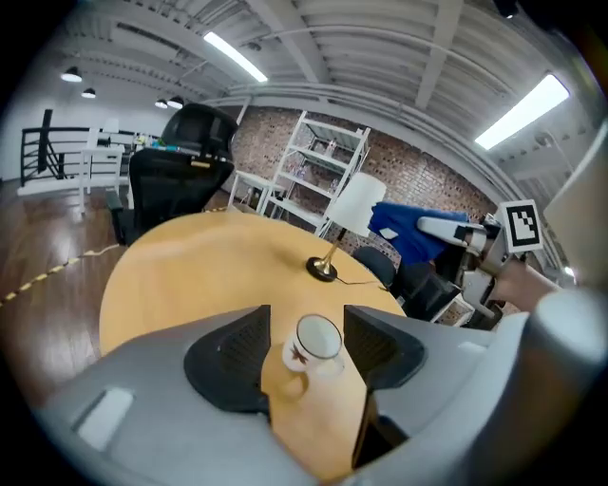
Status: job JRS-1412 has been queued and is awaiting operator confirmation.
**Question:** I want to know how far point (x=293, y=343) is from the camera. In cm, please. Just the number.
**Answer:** 18.5

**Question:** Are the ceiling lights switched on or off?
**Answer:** The long ceiling lights are switched on.

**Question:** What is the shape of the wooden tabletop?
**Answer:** Rounded

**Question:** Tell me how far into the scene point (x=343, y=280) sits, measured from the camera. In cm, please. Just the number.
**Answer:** 55.6

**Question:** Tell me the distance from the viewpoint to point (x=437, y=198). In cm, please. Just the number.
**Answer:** 170.8

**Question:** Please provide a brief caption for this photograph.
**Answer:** Robotic gripper above a workshop table

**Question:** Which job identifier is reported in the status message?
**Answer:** JRS-1412

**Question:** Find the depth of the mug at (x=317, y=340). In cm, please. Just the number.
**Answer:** 18.4

